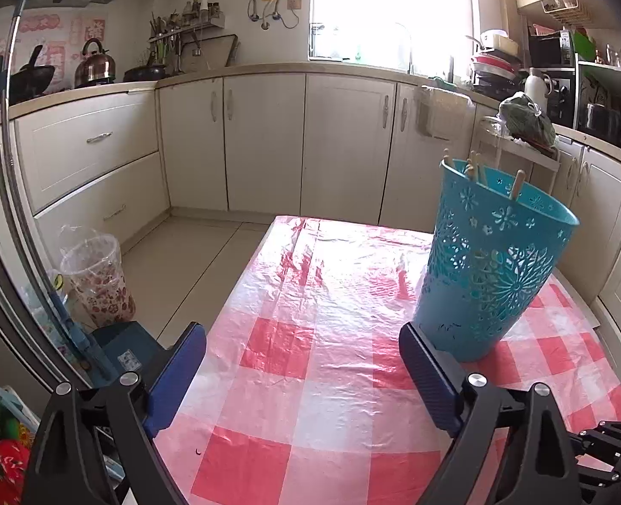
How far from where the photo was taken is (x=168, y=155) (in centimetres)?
113.2

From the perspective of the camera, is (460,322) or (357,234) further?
(357,234)

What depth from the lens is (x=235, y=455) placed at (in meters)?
0.128

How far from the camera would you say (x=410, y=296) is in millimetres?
282

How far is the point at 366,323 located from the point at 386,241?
17.0 centimetres

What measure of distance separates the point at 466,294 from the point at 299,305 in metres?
0.158

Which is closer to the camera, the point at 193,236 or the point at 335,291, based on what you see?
the point at 335,291

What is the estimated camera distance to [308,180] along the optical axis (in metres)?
1.139

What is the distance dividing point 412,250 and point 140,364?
28.70 inches

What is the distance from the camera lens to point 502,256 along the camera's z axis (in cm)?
14.4

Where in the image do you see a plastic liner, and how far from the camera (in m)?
(97, 279), 0.553 m

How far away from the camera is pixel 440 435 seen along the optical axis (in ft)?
0.475

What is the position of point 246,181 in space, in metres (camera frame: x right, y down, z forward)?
(-0.297, -0.333, 1.177)

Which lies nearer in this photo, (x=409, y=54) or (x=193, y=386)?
(x=193, y=386)

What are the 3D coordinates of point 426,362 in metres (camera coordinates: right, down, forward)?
(0.043, 0.040, 0.083)

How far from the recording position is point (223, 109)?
3.256 ft

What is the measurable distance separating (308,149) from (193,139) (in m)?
0.557

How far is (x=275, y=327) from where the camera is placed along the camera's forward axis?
23.2 centimetres
